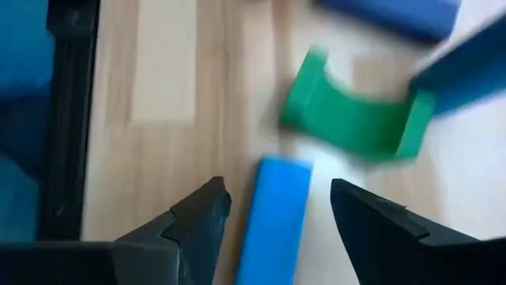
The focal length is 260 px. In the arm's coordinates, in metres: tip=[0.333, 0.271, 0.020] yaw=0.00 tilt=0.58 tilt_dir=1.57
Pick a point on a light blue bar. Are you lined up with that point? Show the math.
Light blue bar: at (275, 218)
Where the gripper would land: (280, 188)
Gap right in the image: about -0.002 m
Gap up in the image: about -0.013 m
Image right, in the arm's axes = (cos(yaw), sin(yaw)) = (cos(0.00), sin(0.00)) = (1.000, 0.000)
Image up, in the arm's axes = (-sin(yaw), cos(yaw)) = (0.000, 1.000)
Move = gap right * image right + gap up * image up = -0.002 * (1.000, 0.000) + (-0.013) * (0.000, 1.000) = (-0.002, -0.013) m
New position = tip + move = (0.333, 0.271) + (-0.002, -0.013) = (0.331, 0.258) m
Distance to move = sqrt((-0.002)^2 + (-0.013)^2) = 0.013 m
Lined up (within 0.02 m)? 0.013 < 0.02, so yes
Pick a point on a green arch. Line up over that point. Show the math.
Green arch: at (353, 119)
Where the gripper would land: (280, 188)
Gap right in the image: about 0.036 m
Gap up in the image: about 0.034 m
Image right, in the arm's axes = (cos(yaw), sin(yaw)) = (cos(0.00), sin(0.00)) = (1.000, 0.000)
Image up, in the arm's axes = (-sin(yaw), cos(yaw)) = (0.000, 1.000)
Move = gap right * image right + gap up * image up = 0.036 * (1.000, 0.000) + 0.034 * (0.000, 1.000) = (0.036, 0.034) m
New position = tip + move = (0.333, 0.271) + (0.036, 0.034) = (0.369, 0.305) m
Distance to move = sqrt(0.036^2 + 0.034^2) = 0.050 m
Lined up before the move (within 0.02 m)? 0.050 >= 0.02, so no
